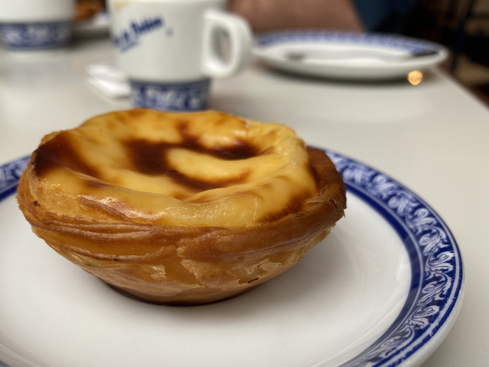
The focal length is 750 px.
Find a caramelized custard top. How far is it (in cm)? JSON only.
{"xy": [177, 169], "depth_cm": 18.7}
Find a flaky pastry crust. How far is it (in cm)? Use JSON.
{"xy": [172, 195], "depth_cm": 17.6}
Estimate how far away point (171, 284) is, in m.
0.169
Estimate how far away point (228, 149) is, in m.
0.196
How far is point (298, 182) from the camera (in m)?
0.177
